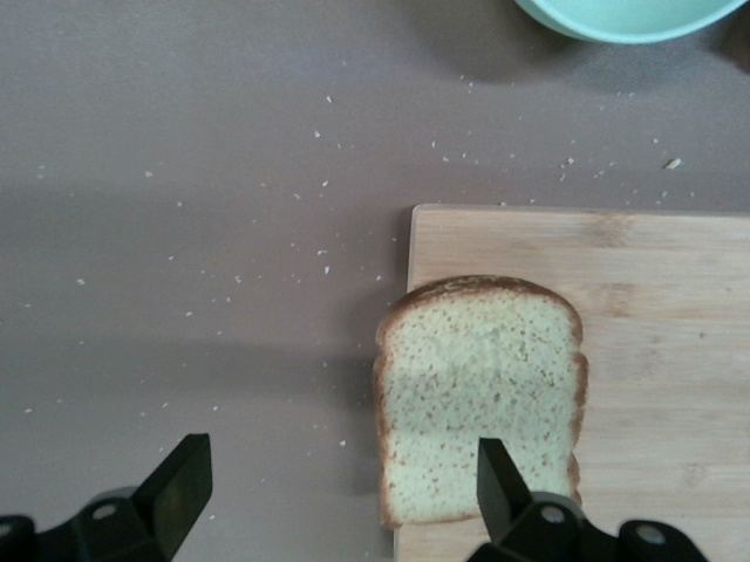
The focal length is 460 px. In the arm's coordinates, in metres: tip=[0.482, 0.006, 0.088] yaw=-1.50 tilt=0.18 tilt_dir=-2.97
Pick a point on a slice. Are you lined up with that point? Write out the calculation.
Slice: at (481, 360)
Going straight down, the gripper lands at: (353, 340)
Offset right in the picture ≈ 0.064 m
Offset up in the picture ≈ 0.002 m
Picture right, in the arm's axes = (cos(yaw), sin(yaw)) = (cos(-1.50), sin(-1.50)) = (0.071, -0.997)
Picture up, in the arm's axes = (-sin(yaw), cos(yaw)) = (0.997, 0.071)
Move = offset right * picture right + offset up * picture up = 0.064 * (0.071, -0.997) + 0.002 * (0.997, 0.071) = (0.007, -0.064) m
New position = tip + move = (0.482, 0.006) + (0.007, -0.064) = (0.489, -0.058) m
Distance to move = sqrt(0.007^2 + (-0.064)^2) = 0.064 m
Lined up (within 0.02 m)? 0.064 >= 0.02, so no
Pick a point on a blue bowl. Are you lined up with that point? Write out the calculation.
Blue bowl: at (645, 28)
Going straight down, the gripper lands at: (353, 340)
Offset right in the picture ≈ 0.114 m
Offset up in the picture ≈ 0.145 m
Picture right, in the arm's axes = (cos(yaw), sin(yaw)) = (cos(-1.50), sin(-1.50)) = (0.071, -0.997)
Picture up, in the arm's axes = (-sin(yaw), cos(yaw)) = (0.997, 0.071)
Move = offset right * picture right + offset up * picture up = 0.114 * (0.071, -0.997) + 0.145 * (0.997, 0.071) = (0.153, -0.103) m
New position = tip + move = (0.482, 0.006) + (0.153, -0.103) = (0.635, -0.097) m
Distance to move = sqrt(0.153^2 + (-0.103)^2) = 0.184 m
Lined up (within 0.02 m)? 0.184 >= 0.02, so no
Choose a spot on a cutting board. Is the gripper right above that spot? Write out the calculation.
Cutting board: at (658, 281)
Going straight down, the gripper lands at: (353, 340)
Offset right in the picture ≈ 0.158 m
Offset up in the picture ≈ 0.037 m
Picture right, in the arm's axes = (cos(yaw), sin(yaw)) = (cos(-1.50), sin(-1.50)) = (0.071, -0.997)
Picture up, in the arm's axes = (-sin(yaw), cos(yaw)) = (0.997, 0.071)
Move = offset right * picture right + offset up * picture up = 0.158 * (0.071, -0.997) + 0.037 * (0.997, 0.071) = (0.048, -0.155) m
New position = tip + move = (0.482, 0.006) + (0.048, -0.155) = (0.530, -0.149) m
Distance to move = sqrt(0.048^2 + (-0.155)^2) = 0.162 m
Lined up (within 0.02 m)? 0.162 >= 0.02, so no
